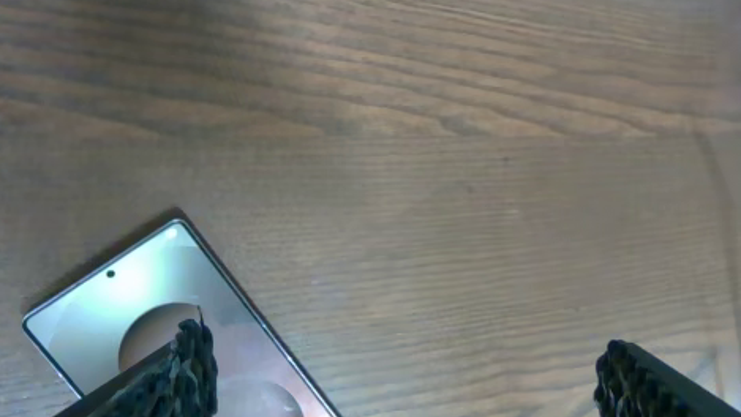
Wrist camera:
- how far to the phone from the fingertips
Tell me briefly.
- About 19.0 cm straight-line.
